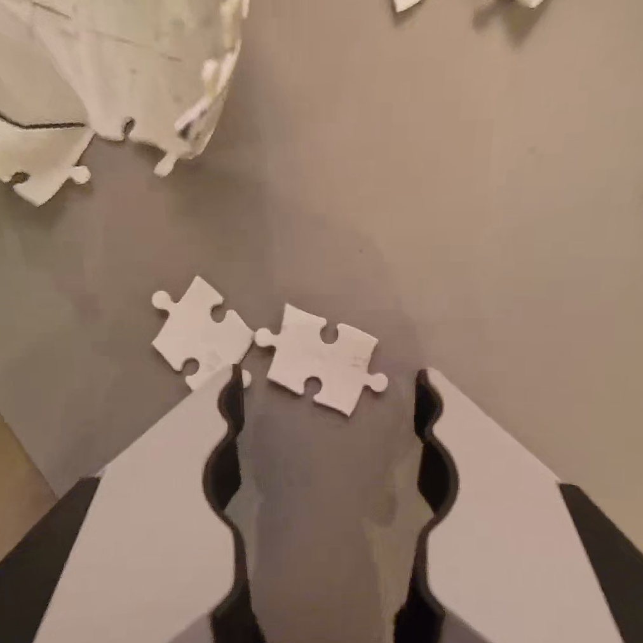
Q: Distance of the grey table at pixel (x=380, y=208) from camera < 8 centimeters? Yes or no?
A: no
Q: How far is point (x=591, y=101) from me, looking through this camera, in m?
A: ~0.161 meters
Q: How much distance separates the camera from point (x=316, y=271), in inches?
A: ~6.5 inches
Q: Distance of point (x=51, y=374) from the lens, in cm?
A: ~17.1 centimeters
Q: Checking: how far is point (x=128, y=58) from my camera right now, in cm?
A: ~17.0 centimeters
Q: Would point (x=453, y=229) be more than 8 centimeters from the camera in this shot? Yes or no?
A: yes
